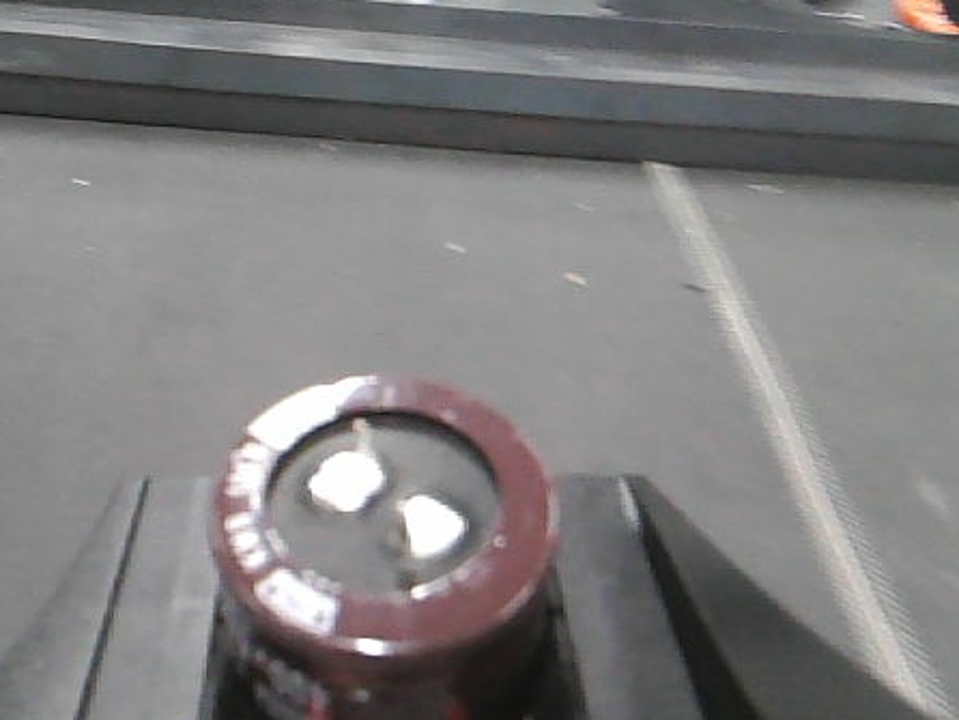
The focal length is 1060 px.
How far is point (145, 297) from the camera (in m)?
0.723
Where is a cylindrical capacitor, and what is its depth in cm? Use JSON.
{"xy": [385, 514], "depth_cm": 9.7}
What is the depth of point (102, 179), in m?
0.855
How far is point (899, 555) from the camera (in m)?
0.570
